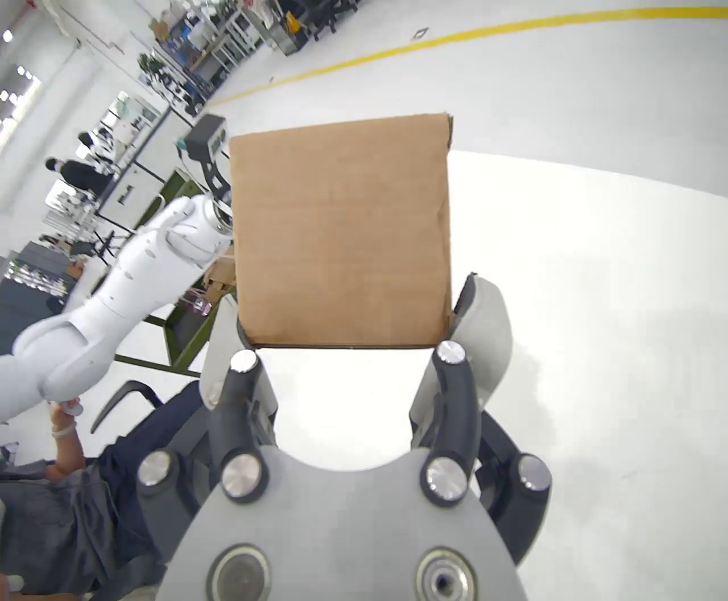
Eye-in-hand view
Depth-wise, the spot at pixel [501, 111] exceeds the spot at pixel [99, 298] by 0.8 m.
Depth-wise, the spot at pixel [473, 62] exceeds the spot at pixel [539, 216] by 1.1 m.
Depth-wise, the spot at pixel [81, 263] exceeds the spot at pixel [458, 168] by 3.7 m.
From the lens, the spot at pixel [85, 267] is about 4.2 m away.
